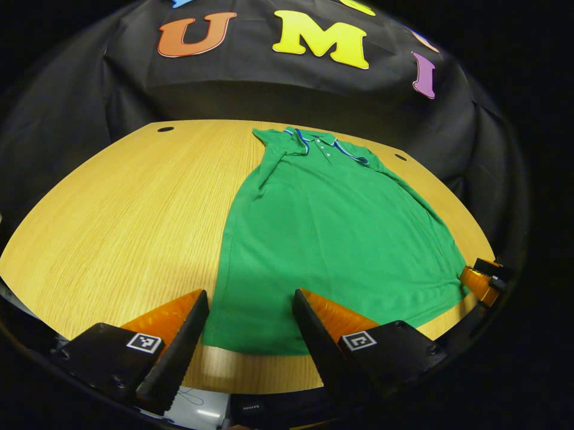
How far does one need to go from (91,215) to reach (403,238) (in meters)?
0.443

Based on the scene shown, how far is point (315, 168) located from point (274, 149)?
0.338 ft

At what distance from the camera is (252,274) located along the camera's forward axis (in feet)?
0.534

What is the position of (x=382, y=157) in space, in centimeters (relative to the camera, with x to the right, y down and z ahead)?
(30.1, -19.5, 51.2)

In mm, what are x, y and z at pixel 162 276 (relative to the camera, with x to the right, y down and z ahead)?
(-112, 65, 140)

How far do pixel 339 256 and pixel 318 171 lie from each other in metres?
0.198

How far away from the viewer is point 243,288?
0.151 m

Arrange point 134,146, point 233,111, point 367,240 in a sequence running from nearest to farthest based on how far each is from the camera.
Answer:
point 367,240 → point 134,146 → point 233,111

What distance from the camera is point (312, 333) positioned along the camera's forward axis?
99 mm

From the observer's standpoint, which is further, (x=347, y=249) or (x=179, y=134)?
(x=179, y=134)

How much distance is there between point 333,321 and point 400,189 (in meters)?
0.351

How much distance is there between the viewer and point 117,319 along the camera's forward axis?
9.1cm

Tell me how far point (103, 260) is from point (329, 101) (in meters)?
0.741

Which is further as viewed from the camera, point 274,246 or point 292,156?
point 292,156

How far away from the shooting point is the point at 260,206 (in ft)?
0.765

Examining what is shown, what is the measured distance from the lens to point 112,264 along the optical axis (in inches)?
5.01

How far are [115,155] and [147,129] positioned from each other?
219 millimetres

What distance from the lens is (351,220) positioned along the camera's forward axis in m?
0.245

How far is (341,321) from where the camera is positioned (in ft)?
0.327

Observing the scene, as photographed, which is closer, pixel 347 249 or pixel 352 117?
pixel 347 249

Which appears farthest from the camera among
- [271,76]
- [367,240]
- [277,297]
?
[271,76]

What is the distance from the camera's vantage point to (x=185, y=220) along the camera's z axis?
19.7 cm

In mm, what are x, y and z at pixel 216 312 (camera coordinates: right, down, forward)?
(-54, 90, 129)
